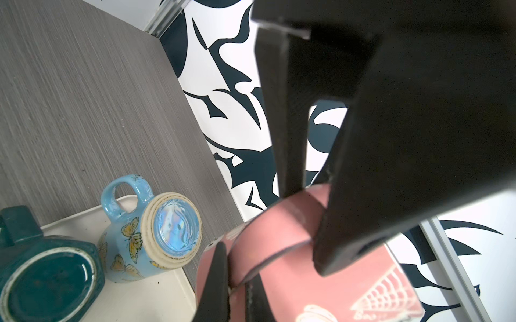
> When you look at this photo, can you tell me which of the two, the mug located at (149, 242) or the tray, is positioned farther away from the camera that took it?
the tray
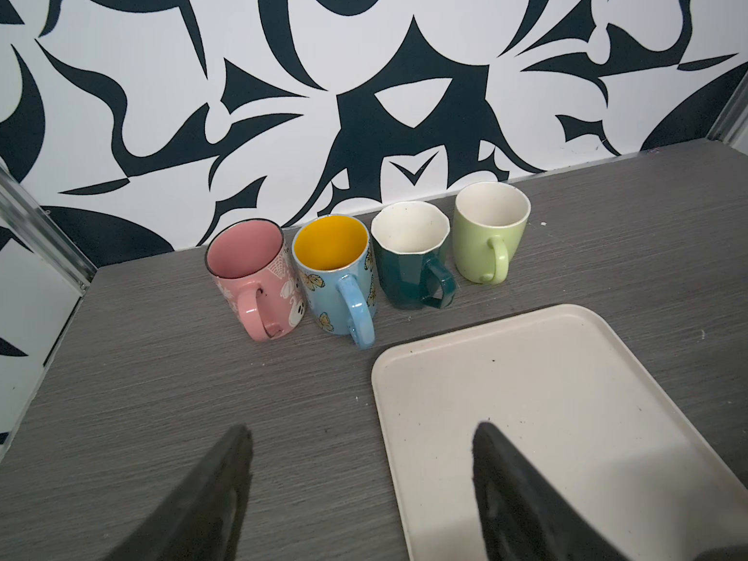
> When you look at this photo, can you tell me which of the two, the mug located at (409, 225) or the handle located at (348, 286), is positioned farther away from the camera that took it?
the mug
